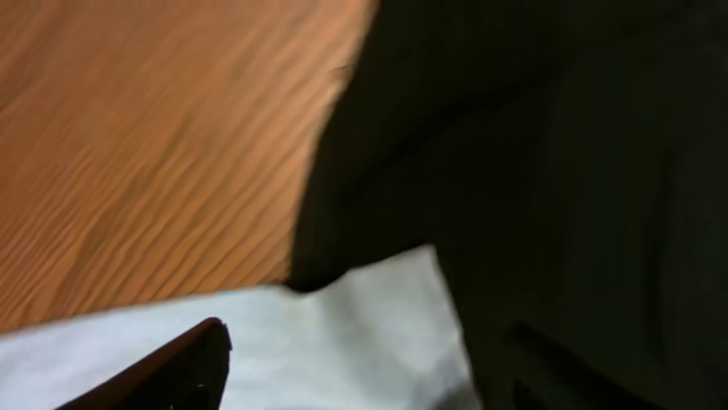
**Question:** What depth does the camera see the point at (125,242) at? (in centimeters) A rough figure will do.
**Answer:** 24

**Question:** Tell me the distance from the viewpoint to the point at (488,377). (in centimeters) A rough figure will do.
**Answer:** 24

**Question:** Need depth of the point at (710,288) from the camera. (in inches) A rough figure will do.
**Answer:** 8

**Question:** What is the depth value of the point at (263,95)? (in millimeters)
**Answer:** 205

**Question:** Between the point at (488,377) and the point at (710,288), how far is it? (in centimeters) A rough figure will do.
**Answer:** 13

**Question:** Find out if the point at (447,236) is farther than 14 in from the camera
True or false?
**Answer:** false

